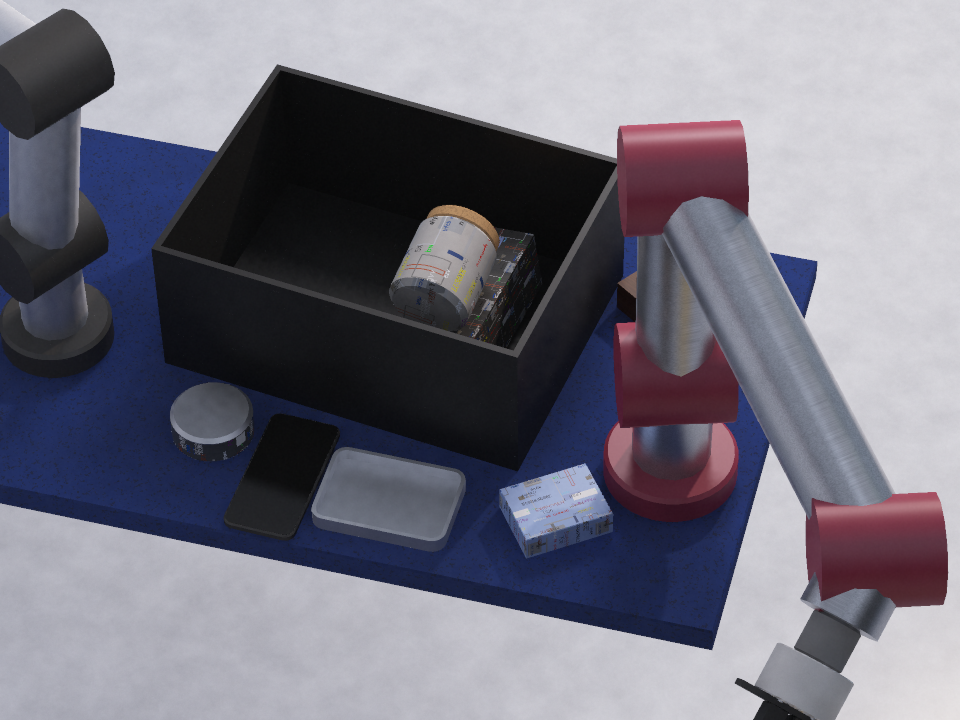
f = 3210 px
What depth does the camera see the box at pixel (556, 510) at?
about 3.19 meters
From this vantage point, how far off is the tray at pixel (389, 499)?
about 3.24 meters
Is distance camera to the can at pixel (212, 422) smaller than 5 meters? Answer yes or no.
yes
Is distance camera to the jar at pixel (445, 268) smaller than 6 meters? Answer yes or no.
yes
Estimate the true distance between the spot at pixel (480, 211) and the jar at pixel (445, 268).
about 0.24 meters
